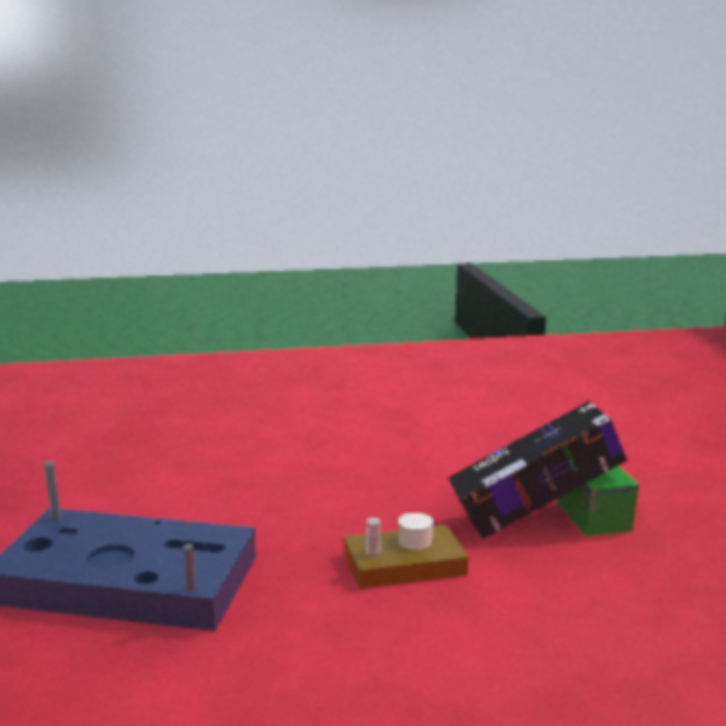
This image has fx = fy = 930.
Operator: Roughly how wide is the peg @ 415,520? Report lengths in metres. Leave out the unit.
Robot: 0.027
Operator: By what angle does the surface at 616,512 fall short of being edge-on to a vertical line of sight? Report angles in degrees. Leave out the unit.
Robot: 0
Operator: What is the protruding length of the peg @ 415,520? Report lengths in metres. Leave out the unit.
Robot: 0.019
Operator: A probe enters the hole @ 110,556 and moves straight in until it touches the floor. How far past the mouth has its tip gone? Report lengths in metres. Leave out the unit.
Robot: 0.005
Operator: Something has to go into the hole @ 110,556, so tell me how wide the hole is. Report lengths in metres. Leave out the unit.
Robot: 0.036
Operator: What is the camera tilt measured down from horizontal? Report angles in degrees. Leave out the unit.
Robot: 18
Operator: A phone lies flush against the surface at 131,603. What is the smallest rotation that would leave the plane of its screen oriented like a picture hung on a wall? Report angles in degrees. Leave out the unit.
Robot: 0
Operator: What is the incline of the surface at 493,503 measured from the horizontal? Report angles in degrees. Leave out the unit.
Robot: 90
